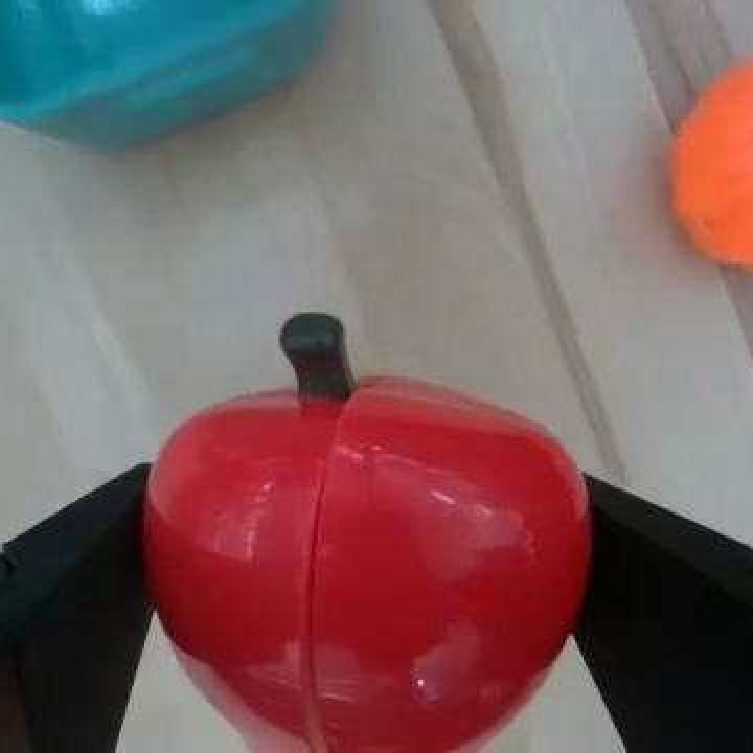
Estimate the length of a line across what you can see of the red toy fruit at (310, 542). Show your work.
Real size ≈ 5.2 cm
Edges: (158, 462), (548, 668)
Apparent size = sqrt((548 - 158)^2 + (668 - 462)^2) = 441 px
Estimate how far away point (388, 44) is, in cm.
18.3
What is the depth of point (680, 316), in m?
0.181
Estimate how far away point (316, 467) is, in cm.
7.5
